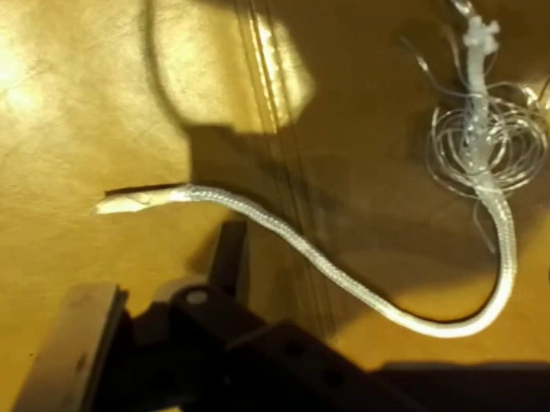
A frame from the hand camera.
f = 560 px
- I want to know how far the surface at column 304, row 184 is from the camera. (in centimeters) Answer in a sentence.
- The surface at column 304, row 184 has a depth from the camera of 23.0 cm.
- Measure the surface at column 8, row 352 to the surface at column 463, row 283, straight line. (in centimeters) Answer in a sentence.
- The straight-line distance between the surface at column 8, row 352 and the surface at column 463, row 283 is 20.8 cm.
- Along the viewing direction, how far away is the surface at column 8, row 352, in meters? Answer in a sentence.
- The range from the camera to the surface at column 8, row 352 is 0.268 m.
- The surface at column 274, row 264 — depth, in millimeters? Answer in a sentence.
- The range from the camera to the surface at column 274, row 264 is 244 mm.
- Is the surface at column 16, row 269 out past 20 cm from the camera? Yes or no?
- yes
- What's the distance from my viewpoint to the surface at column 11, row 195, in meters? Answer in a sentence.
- The range from the camera to the surface at column 11, row 195 is 0.243 m.
